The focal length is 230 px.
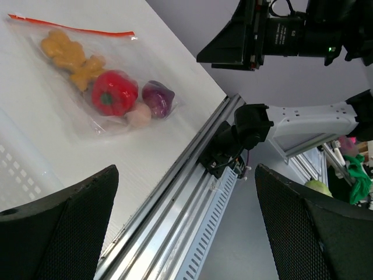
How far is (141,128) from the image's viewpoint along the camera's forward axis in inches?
18.26

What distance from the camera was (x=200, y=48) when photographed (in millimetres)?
791

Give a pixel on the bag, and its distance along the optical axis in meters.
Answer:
(94, 76), 0.420 meters

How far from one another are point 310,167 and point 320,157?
0.208 meters

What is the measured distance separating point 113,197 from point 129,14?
630 mm

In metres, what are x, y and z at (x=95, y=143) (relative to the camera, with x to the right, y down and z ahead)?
(-0.157, 0.002, 0.383)

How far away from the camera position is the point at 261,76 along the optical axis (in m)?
0.763

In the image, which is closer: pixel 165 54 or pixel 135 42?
pixel 135 42

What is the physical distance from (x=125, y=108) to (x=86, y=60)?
12.7 cm

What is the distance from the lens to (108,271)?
30.8 cm

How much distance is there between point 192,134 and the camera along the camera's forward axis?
561 millimetres

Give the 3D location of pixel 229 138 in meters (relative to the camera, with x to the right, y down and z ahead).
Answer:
(0.098, -0.006, 0.549)

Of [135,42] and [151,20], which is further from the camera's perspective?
[151,20]

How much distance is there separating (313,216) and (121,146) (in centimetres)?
37.4

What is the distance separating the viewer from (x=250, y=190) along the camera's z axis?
60.4 centimetres

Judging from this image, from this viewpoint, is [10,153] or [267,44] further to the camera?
[267,44]

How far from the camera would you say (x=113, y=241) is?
12.95 inches

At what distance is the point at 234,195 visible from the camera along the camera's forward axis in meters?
0.548
